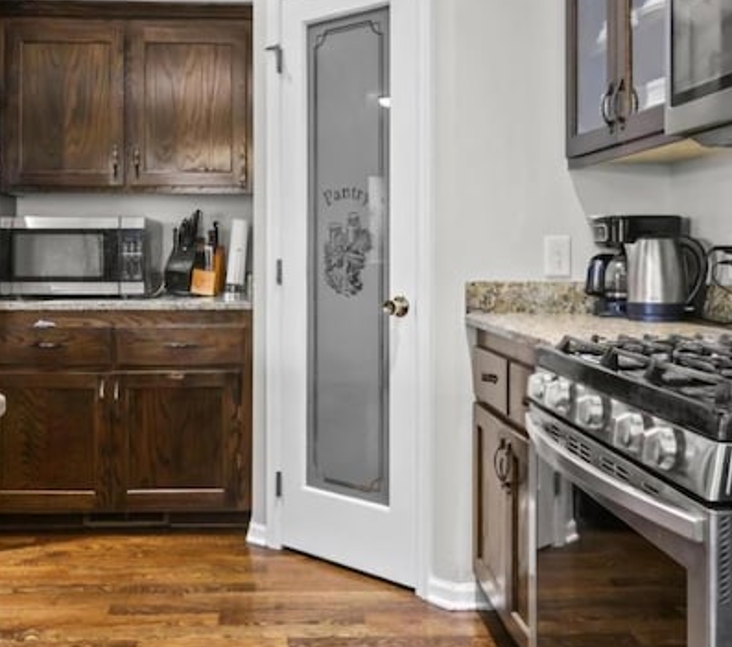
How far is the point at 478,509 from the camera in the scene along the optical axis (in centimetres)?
294

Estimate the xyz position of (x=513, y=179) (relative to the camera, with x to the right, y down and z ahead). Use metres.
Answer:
(0.46, -0.45, 3.02)

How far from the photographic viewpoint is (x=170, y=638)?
2.85 metres

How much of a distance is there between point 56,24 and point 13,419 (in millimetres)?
1649

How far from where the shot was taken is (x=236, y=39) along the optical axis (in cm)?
422

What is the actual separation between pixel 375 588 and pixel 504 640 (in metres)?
0.58

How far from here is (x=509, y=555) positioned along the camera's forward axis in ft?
8.28

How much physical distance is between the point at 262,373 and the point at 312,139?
881mm

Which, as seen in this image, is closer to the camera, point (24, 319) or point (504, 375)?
point (504, 375)

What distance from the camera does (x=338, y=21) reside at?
3343mm

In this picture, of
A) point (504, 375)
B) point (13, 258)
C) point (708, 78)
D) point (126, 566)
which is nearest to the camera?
point (708, 78)

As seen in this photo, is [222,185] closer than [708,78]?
No

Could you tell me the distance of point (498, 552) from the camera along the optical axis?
105 inches

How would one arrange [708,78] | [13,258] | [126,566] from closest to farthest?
[708,78] → [126,566] → [13,258]

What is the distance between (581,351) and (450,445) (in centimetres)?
130

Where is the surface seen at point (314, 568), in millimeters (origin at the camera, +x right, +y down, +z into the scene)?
(-169, 823, 3436)

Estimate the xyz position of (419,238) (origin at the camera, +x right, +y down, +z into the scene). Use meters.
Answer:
(0.17, -0.27, 3.11)

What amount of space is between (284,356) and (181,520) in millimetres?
900

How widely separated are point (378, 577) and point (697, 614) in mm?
2175

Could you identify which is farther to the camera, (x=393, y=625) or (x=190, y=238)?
(x=190, y=238)

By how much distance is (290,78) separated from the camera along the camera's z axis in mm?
3507

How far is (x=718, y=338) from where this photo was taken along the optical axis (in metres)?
1.98

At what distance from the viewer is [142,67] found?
425 centimetres
